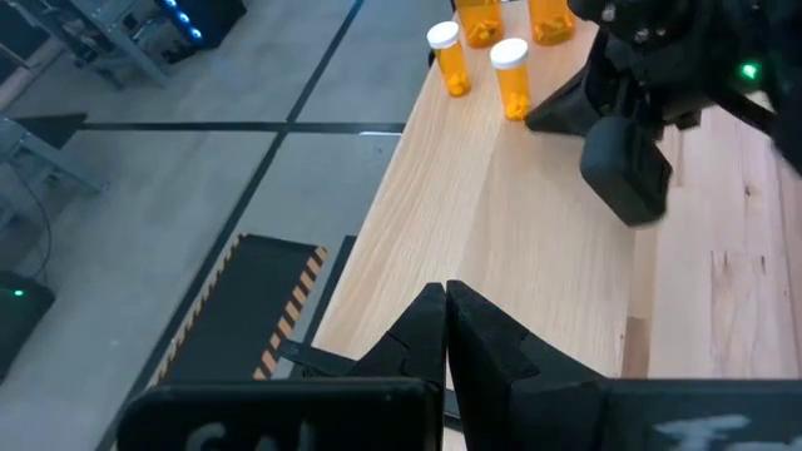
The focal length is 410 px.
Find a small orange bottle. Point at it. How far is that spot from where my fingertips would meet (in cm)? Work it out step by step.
Where the fingertips would meet: at (442, 300), depth ≈ 11.0 cm
Small orange bottle: at (553, 19), depth ≈ 35.7 cm
Ahead = object depth - fingertip depth = 35.7 - 11.0 = 24.7 cm
Right of the fingertips ≈ 12.1 cm
Down from the fingertips ≈ -20.6 cm
Distance = sqrt(ahead^2 + right^2 + down^2) = sqrt(24.7^2 + 12.1^2 + (-20.6)^2) = 34.4 cm
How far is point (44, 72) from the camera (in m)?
3.96
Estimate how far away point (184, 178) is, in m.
2.24
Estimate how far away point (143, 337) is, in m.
1.73
